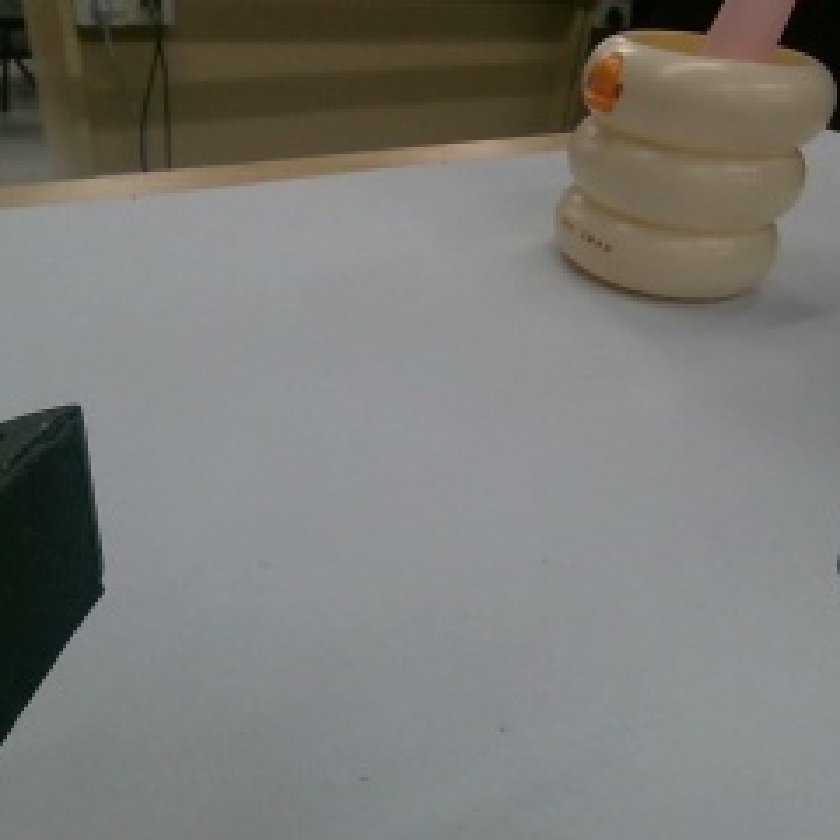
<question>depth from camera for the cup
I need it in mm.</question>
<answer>Approximately 295 millimetres.</answer>
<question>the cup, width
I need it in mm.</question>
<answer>Something like 96 millimetres.</answer>
